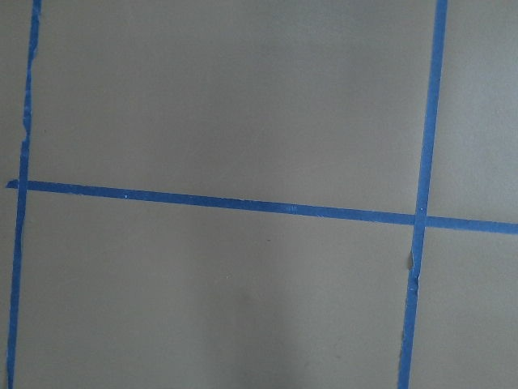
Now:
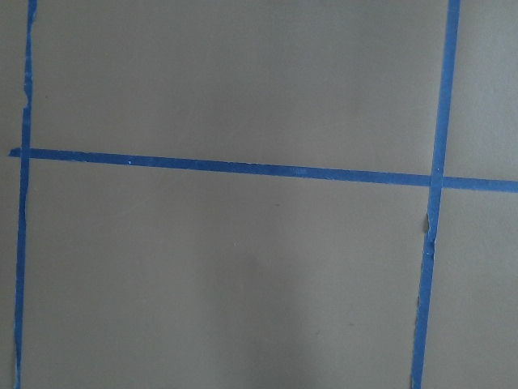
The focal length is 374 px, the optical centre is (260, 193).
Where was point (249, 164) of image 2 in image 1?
[242, 201]
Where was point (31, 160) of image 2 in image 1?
[28, 191]
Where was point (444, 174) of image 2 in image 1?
[428, 214]
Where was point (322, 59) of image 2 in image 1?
[313, 102]
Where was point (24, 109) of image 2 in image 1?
[23, 142]
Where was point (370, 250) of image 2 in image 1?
[357, 285]
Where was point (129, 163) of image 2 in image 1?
[125, 197]
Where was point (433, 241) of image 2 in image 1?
[417, 278]
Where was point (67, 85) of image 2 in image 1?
[66, 120]
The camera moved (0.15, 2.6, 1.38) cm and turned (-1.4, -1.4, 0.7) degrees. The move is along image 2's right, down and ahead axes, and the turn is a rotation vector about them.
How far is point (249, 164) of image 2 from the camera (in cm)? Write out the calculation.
In image 1: (242, 201)
Lens distortion: small
With the camera's turn undone = (242, 201) rotated by (1.4, 1.4, -0.7) degrees = (251, 192)
Parallax in y = 192 - 164 = 28 px
Pixels from centre = 192 - 193 = -1 px
Depth = (focal length * move down - pixels from centre * move ahead) / parallax = (374 * 2.6 - (-1) * 1.38) / 28 = (972.4 - (-1.38)) / 28 = 973.78 / 28 = 34.8 cm
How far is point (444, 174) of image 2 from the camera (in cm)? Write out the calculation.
In image 1: (428, 214)
Lens distortion: small
With the camera's turn undone = (428, 214) rotated by (1.4, 1.4, -0.7) degrees = (439, 203)
Parallax in y = 203 - 174 = 29 px
Pixels from centre = 203 - 193 = 10 px
Depth = (focal length * move down - pixels from centre * move ahead) / parallax = (374 * 2.6 - 10 * 1.38) / 29 = (972.4 - 13.8) / 29 = 958.6 / 29 = 33.1 cm
